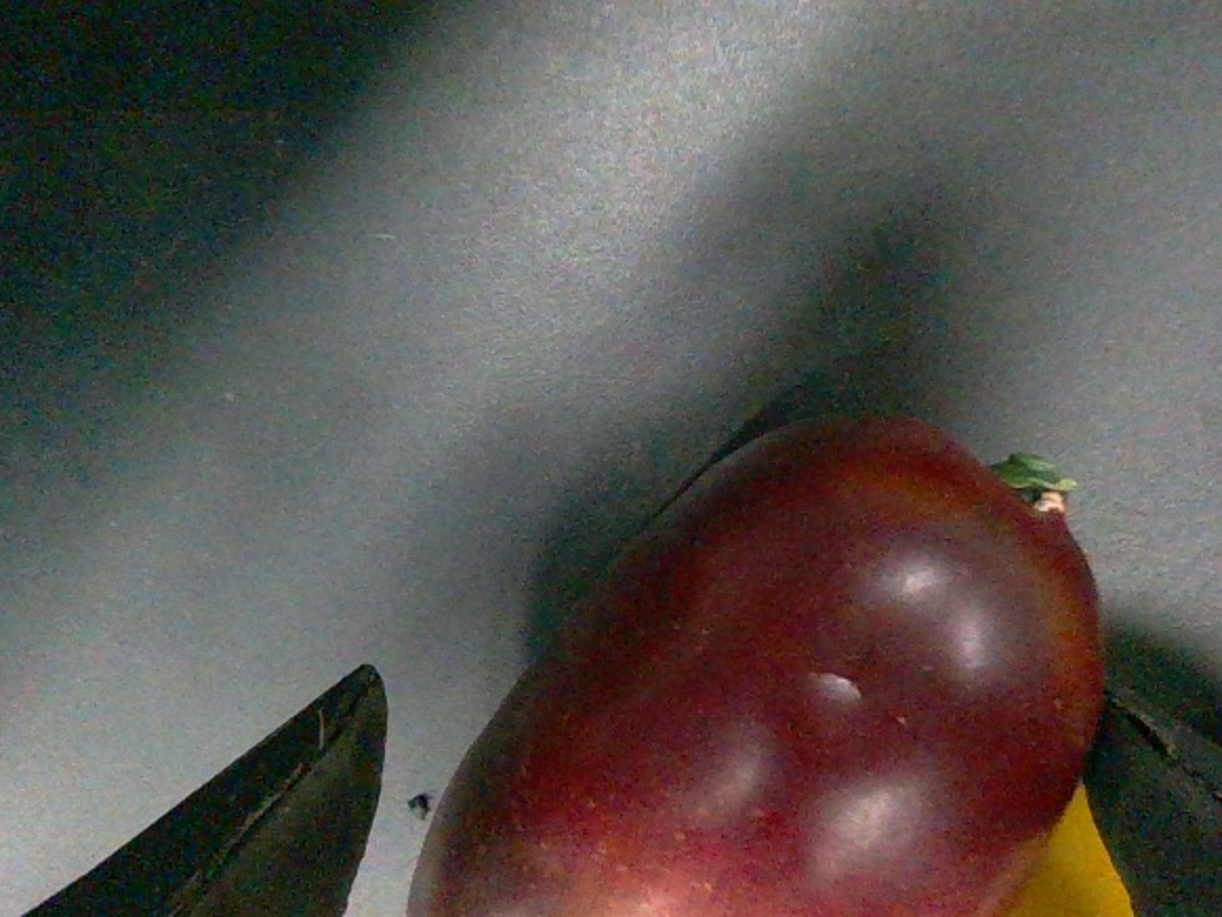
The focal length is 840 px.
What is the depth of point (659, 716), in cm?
8.6
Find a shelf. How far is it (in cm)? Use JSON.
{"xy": [516, 316], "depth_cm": 11.8}
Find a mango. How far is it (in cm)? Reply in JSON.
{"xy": [787, 760], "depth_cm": 8.2}
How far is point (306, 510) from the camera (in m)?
0.13
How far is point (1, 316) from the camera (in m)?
0.12
